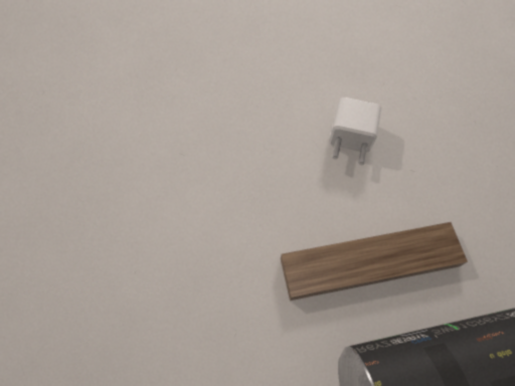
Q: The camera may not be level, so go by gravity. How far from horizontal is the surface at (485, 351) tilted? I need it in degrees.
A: 29
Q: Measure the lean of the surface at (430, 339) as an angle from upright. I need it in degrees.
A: 35
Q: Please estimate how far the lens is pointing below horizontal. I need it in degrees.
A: 65
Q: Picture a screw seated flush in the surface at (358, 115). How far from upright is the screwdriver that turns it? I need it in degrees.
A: 0
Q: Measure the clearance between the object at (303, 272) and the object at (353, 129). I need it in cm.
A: 5
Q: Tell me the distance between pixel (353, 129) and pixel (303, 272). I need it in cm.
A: 11
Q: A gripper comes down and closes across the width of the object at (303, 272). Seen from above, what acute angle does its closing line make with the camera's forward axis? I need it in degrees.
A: 11
